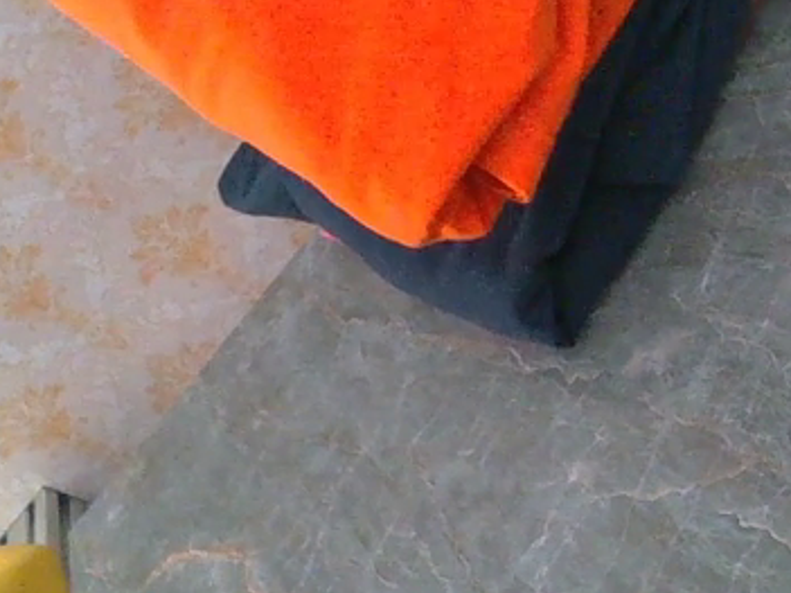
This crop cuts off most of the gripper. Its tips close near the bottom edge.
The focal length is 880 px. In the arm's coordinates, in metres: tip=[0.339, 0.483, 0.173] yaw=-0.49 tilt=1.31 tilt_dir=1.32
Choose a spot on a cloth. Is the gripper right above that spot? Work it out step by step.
Cloth: pixel (530, 282)
Where the gripper would land: below the image
Offset right in the image ≈ -0.063 m
Offset up in the image ≈ 0.154 m
Image right, in the arm's axes = (cos(yaw), sin(yaw)) = (cos(-0.49), sin(-0.49)) = (0.882, -0.471)
Image up, in the arm's axes = (-sin(yaw), cos(yaw)) = (0.471, 0.882)
Move = offset right × image right + offset up × image up = -0.063 × (0.882, -0.471) + 0.154 × (0.471, 0.882) = (0.017, 0.166) m
Target = tip + move = (0.339, 0.483) + (0.017, 0.166) = (0.356, 0.649) m
Length of the move = √(0.017² + 0.166²) = 0.167 m
Lined up (within 0.02 m)? 0.167 ≥ 0.02, so no
